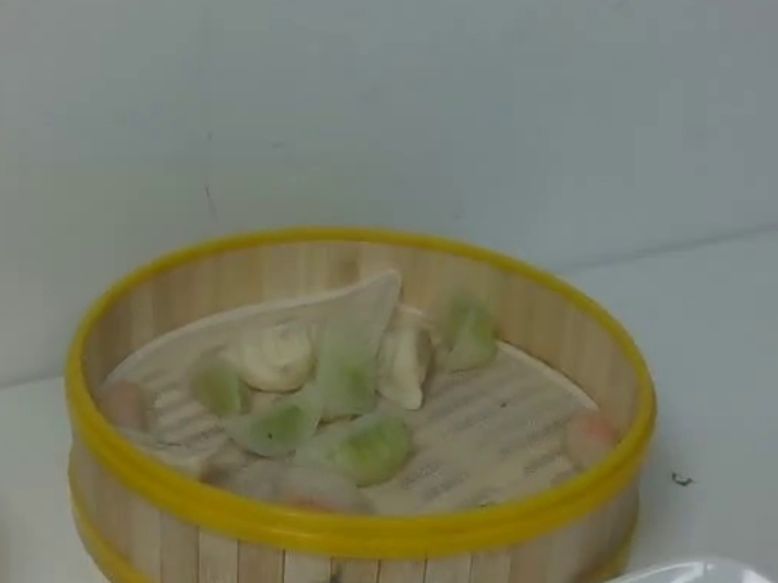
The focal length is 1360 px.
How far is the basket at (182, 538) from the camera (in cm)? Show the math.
Actual size: about 23.9 cm
Opposite edges: (72, 424), (648, 447)
Size in the image = sqrt((648 - 72)^2 + (447 - 424)^2) = 576 px
Depth = focal length * actual size / size in the image = 1360 * 23.9 / 576 = 56.4 cm
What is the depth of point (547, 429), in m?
0.634
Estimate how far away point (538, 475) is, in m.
0.599
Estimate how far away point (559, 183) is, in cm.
81.3
